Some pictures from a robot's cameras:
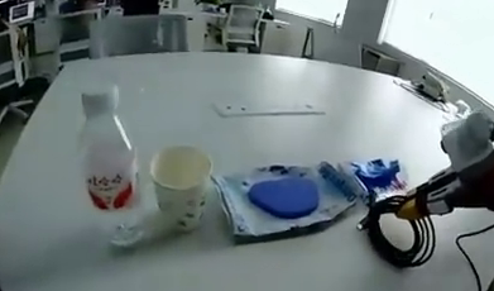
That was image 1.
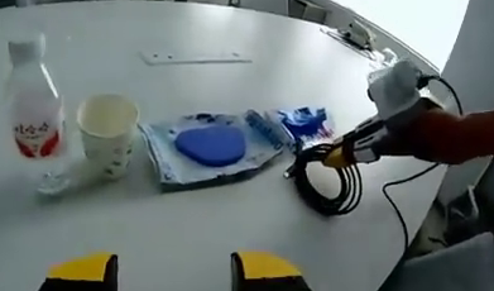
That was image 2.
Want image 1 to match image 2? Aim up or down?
down

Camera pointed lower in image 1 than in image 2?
no

